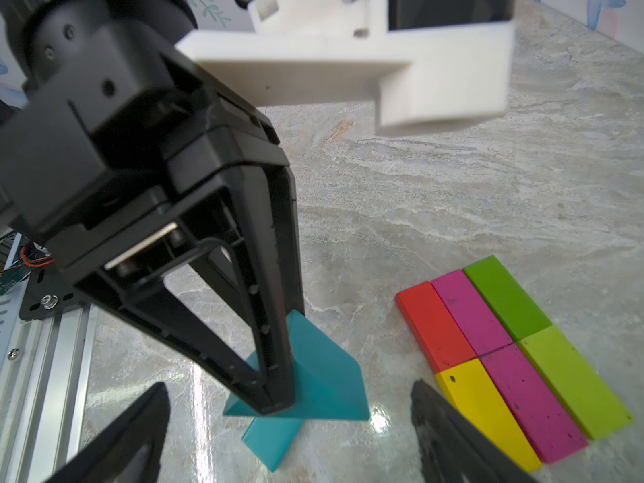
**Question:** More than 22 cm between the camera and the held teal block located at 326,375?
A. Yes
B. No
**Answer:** B

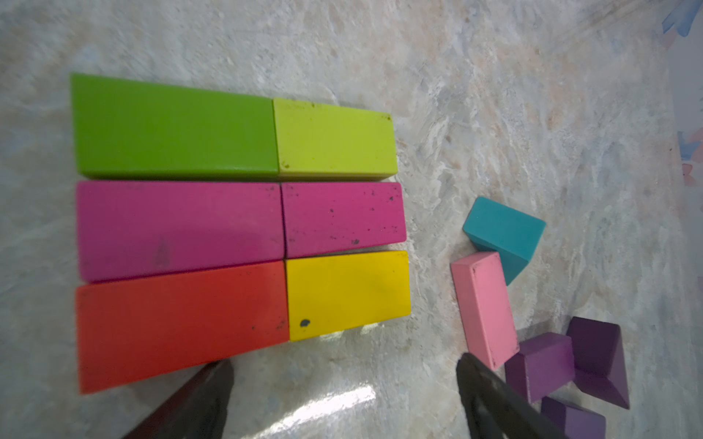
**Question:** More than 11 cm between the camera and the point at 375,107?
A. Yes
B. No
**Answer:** A

